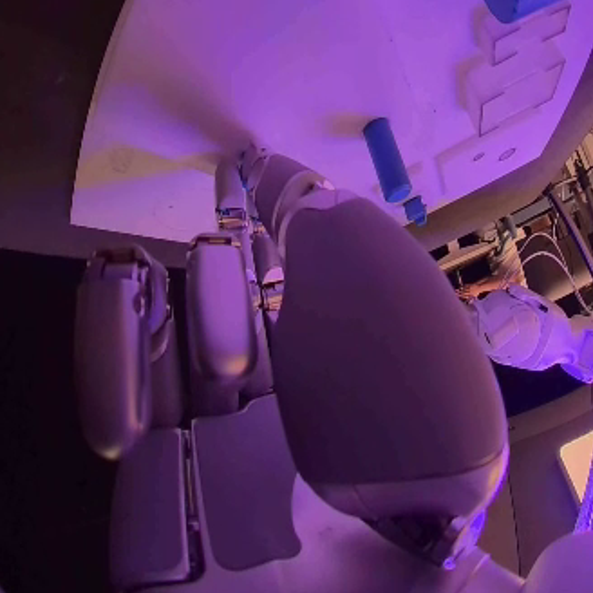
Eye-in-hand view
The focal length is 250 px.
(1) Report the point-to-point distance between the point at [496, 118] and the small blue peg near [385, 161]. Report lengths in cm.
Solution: 9.8
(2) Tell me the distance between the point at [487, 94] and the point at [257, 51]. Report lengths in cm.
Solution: 13.2
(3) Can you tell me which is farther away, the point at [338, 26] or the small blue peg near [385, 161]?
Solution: small blue peg near [385, 161]
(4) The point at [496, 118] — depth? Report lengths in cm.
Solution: 11.1
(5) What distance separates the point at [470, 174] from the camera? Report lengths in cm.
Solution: 21.8
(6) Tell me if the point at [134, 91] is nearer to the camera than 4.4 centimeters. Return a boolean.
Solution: False
